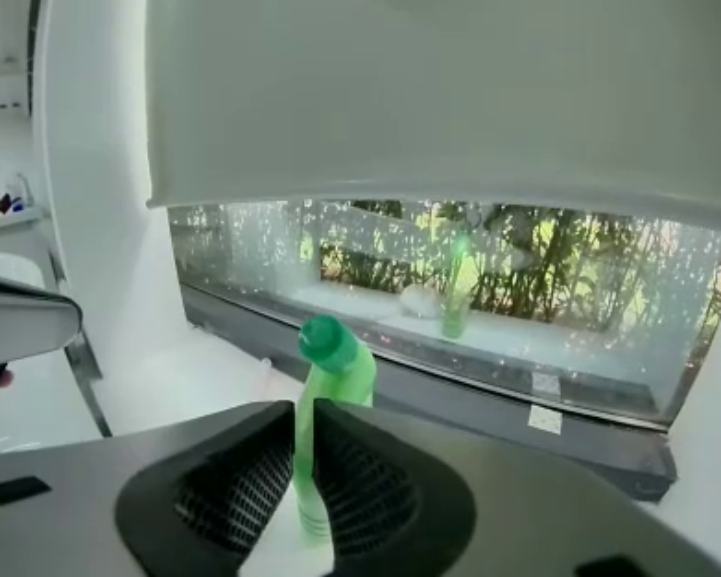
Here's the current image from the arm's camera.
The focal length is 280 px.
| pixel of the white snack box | No white snack box visible. |
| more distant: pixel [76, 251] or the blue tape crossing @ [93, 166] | No blue tape crossing visible. |
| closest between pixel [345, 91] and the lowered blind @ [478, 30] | The lowered blind @ [478, 30]. |
